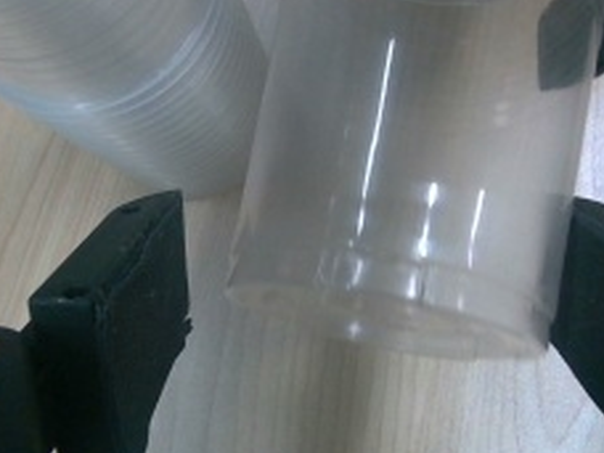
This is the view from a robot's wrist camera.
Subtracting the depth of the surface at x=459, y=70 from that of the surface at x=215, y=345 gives 13.4 cm.
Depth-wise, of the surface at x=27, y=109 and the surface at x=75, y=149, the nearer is the surface at x=27, y=109.
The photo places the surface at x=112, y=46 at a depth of 12.7 cm.
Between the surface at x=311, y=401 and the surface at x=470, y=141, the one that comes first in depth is the surface at x=470, y=141.
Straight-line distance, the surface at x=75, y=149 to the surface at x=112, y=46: 12.4 cm.
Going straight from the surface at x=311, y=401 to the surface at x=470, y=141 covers 14.7 cm.
